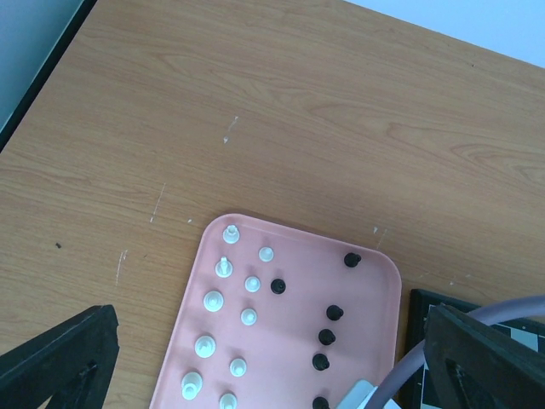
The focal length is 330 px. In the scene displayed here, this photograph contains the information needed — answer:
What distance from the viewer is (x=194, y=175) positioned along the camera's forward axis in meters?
0.377

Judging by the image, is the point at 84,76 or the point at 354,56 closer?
the point at 84,76

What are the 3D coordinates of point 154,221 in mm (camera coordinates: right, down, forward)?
(-122, 16, 355)

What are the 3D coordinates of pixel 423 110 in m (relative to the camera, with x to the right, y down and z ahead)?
(0.212, -0.132, 0.455)

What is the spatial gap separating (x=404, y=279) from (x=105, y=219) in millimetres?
333

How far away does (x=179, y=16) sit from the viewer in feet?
1.460

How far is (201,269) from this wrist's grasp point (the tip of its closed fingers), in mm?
259

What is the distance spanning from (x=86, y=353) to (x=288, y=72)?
1.395 feet

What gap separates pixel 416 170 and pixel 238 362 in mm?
310

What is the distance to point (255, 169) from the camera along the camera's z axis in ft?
1.279

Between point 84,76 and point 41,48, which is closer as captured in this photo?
point 84,76

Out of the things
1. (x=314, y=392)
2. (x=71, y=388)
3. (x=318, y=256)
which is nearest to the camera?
(x=71, y=388)

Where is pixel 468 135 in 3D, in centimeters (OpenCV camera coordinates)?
(27.3, -9.6, 45.3)

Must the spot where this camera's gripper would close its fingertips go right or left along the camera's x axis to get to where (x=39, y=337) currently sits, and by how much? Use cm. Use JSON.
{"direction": "left", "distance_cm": 5.0}

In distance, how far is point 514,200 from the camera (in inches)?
16.91

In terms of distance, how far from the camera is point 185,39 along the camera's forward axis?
434 mm

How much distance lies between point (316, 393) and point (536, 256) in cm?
32.2

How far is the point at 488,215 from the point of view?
1.367 ft

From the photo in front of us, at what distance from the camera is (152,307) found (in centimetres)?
32.8

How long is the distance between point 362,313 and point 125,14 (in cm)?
47.4

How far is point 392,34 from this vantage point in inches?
19.42

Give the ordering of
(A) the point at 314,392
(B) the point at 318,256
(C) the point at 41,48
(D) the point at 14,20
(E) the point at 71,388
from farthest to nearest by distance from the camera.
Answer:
(C) the point at 41,48 → (D) the point at 14,20 → (B) the point at 318,256 → (A) the point at 314,392 → (E) the point at 71,388

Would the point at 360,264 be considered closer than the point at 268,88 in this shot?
Yes

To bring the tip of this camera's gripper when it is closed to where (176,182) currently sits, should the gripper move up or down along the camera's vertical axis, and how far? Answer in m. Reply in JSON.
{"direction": "up", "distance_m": 0.061}

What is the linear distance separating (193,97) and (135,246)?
0.192 metres

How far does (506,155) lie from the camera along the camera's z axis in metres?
0.451

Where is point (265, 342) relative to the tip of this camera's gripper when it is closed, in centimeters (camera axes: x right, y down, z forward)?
(-0.5, 10.0, 23.5)
